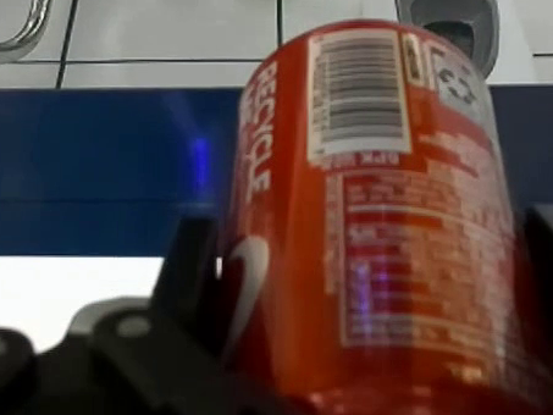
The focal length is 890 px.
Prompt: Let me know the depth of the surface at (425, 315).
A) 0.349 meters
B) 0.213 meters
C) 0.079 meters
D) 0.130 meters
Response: D

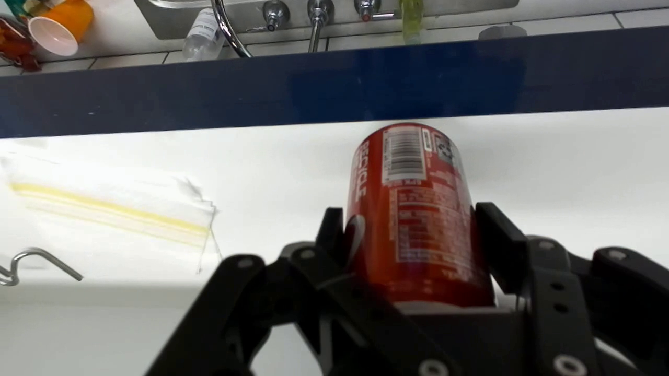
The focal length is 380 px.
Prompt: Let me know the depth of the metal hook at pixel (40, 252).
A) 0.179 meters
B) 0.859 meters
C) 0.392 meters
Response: C

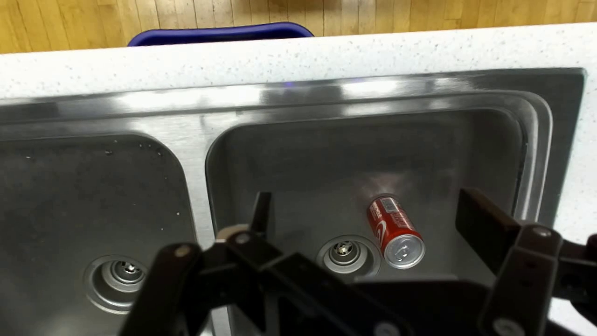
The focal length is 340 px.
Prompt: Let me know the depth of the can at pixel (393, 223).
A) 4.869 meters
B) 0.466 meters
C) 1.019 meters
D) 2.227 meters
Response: B

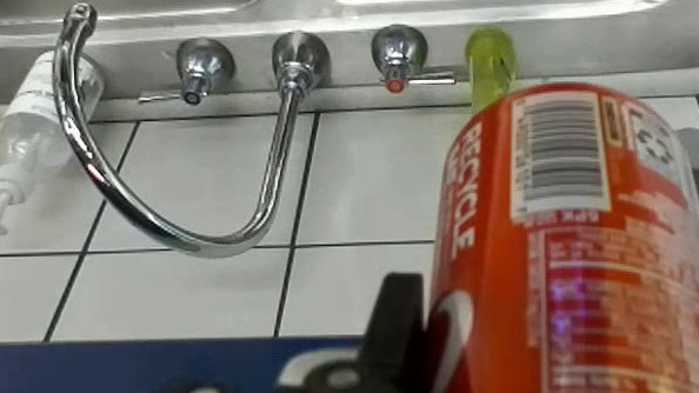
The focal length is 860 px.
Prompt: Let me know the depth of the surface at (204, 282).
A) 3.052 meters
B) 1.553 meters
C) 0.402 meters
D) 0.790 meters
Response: D

